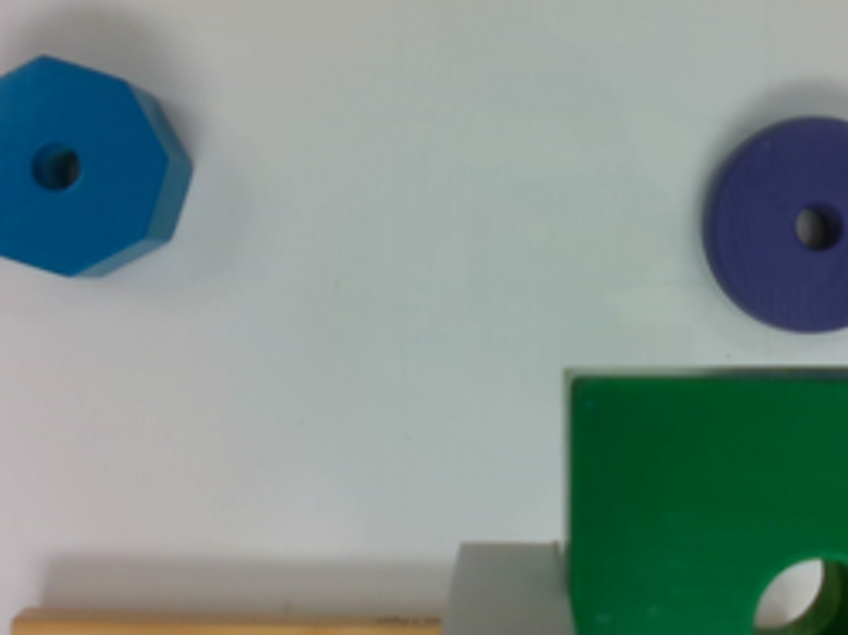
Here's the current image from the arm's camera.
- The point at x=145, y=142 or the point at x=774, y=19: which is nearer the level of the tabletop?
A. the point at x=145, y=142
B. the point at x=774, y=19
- B
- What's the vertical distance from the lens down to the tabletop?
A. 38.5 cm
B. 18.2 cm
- A
